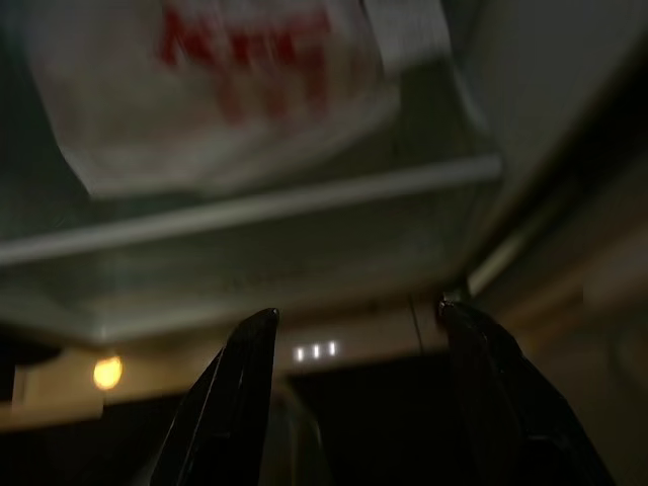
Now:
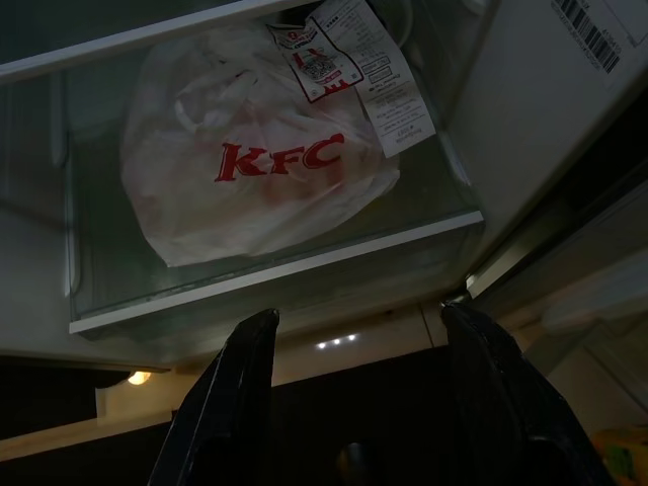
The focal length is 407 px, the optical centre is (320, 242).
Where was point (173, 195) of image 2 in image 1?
[93, 82]
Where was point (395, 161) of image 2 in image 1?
[395, 81]
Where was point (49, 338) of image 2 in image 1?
out of view
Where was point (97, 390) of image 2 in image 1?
[17, 368]
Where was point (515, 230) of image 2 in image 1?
[546, 182]
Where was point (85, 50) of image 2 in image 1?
out of view
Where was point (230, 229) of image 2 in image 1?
[172, 145]
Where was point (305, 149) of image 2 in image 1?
[275, 29]
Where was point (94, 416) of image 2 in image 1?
[9, 400]
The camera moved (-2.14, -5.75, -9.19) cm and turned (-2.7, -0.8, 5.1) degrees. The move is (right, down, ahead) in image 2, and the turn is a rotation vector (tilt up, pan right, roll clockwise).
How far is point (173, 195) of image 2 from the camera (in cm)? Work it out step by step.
Match in image 1: (93, 82)
Lens distortion: small
With the camera's turn undone = (93, 82) rotated by (2.7, 0.8, -5.1) degrees = (82, 82)
Parallax in y = 82 - 195 = -113 px
Pixels from centre = 82 - 242 = -160 px
Depth = (focal length * move down - pixels from centre * move ahead) / parallax = (407 * (-5.75) - (-160) * (-9.19)) / (-113) = (-2340.25 - 1470.4) / (-113) = -3810.65 / (-113) = 33.7 cm
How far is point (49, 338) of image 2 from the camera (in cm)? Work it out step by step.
Match in image 1: out of view, so can't triangulate
Depth by eye ~ 36.6 cm
